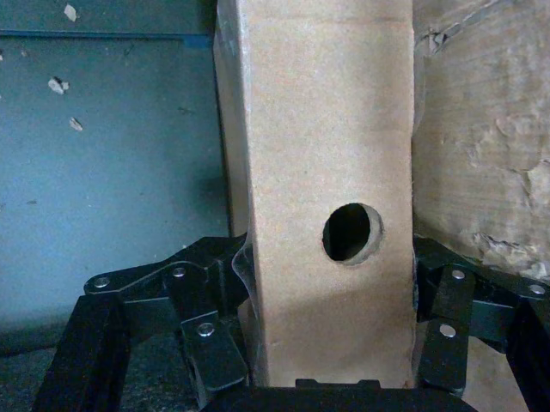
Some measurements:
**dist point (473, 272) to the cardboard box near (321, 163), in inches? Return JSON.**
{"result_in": 2.3}

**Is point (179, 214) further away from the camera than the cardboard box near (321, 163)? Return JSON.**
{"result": true}

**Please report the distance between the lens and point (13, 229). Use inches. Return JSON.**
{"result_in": 9.5}

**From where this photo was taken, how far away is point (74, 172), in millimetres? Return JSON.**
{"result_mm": 244}

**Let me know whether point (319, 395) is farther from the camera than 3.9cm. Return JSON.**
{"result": true}

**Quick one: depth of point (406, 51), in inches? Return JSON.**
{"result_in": 4.4}

